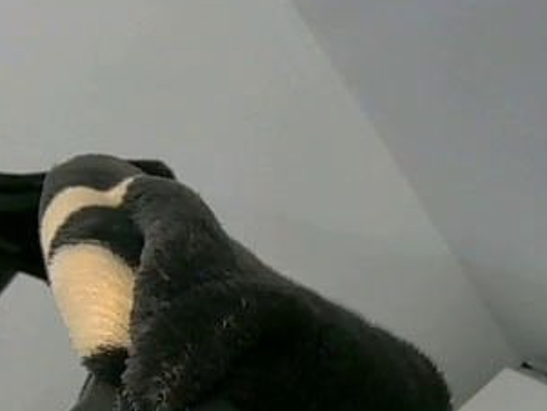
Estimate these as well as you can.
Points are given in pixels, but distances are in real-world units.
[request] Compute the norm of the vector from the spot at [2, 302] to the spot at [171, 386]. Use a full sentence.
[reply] Going straight from the spot at [2, 302] to the spot at [171, 386] covers 0.850 m.
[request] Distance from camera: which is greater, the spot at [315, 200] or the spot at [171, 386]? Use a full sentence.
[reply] Of the spot at [315, 200] and the spot at [171, 386], the more remote from the camera is the spot at [315, 200].
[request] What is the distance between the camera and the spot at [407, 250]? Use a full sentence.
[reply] From where the picture was taken, the spot at [407, 250] is about 1.072 m away.
